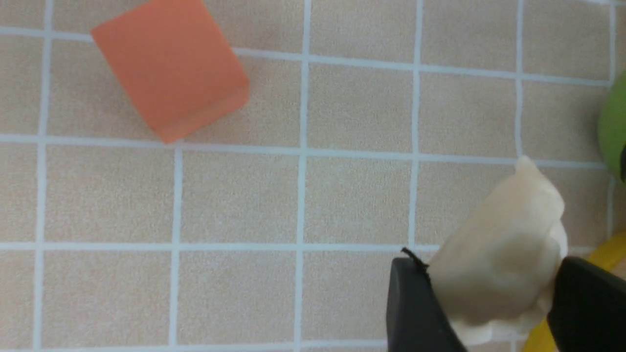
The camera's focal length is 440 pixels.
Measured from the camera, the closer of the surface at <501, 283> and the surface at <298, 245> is the surface at <501, 283>.
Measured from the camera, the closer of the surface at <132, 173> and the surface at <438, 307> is the surface at <438, 307>.
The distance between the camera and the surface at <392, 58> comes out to 0.20 meters.
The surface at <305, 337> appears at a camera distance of 0.19 meters.
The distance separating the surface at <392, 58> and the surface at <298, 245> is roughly 0.09 meters.
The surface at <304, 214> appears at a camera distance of 0.19 meters.
